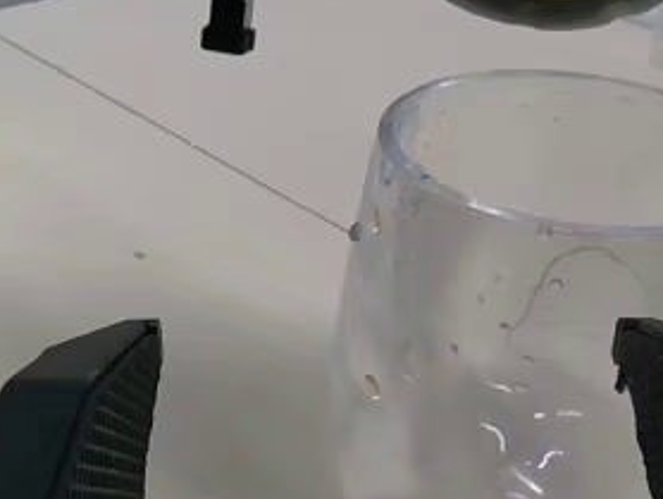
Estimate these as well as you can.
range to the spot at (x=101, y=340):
0.089 meters
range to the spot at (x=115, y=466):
0.080 meters
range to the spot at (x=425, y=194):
0.143 meters
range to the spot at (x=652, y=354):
0.098 meters
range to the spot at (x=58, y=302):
0.363 meters
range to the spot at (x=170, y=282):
0.379 meters
